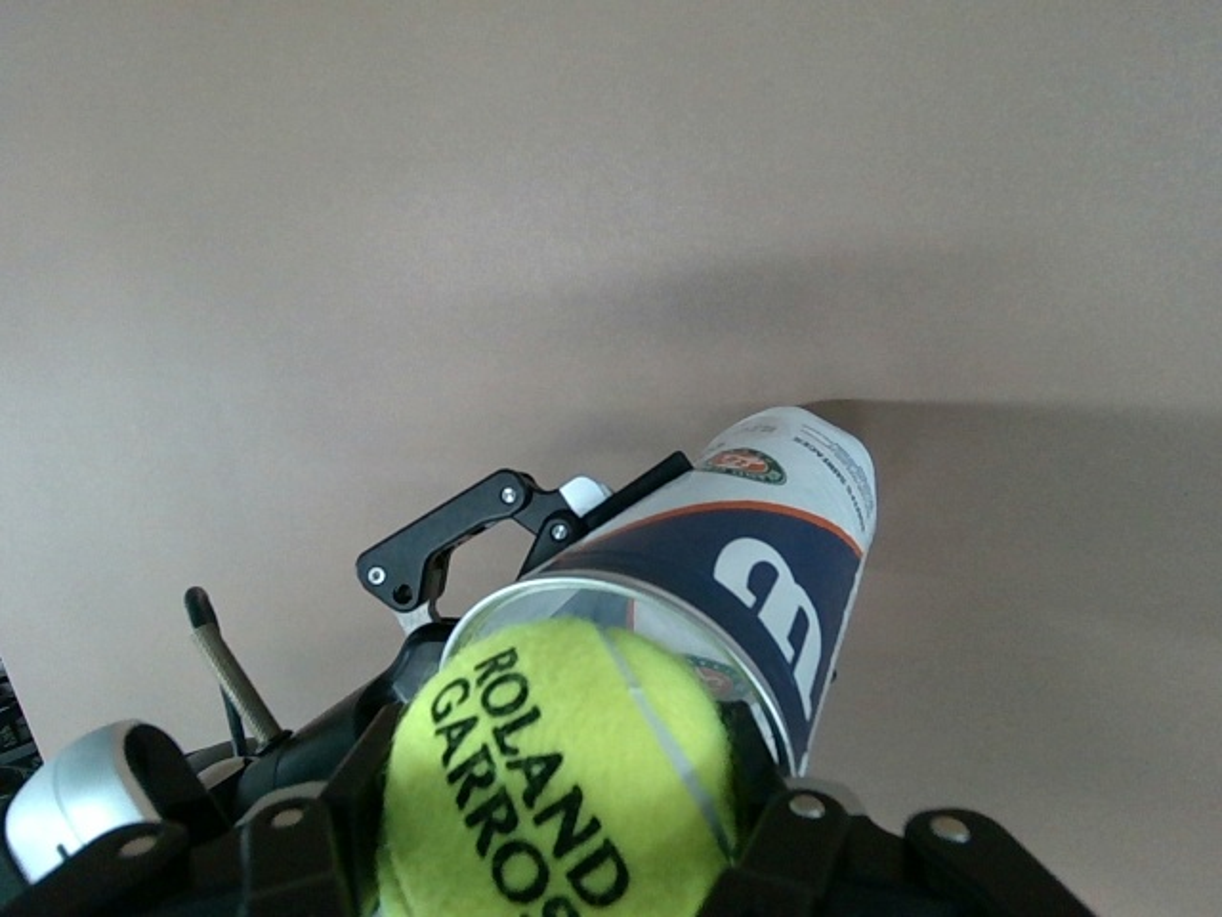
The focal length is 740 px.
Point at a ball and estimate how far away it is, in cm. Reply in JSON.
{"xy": [554, 784], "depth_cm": 10.8}
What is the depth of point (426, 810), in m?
0.112
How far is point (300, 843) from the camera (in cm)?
10.3
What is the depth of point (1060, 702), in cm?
29.7
